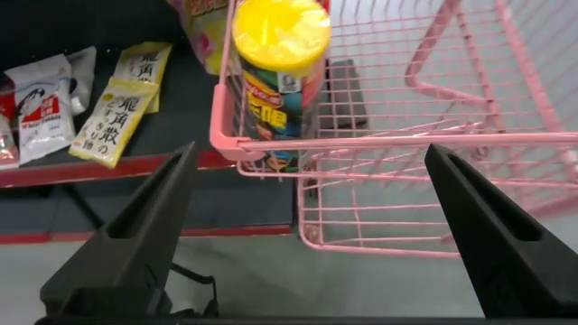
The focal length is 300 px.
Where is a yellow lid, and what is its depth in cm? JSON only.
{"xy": [282, 27], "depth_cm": 19.3}
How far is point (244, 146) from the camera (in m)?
0.272
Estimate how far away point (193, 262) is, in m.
0.997
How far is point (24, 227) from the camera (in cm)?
105.7
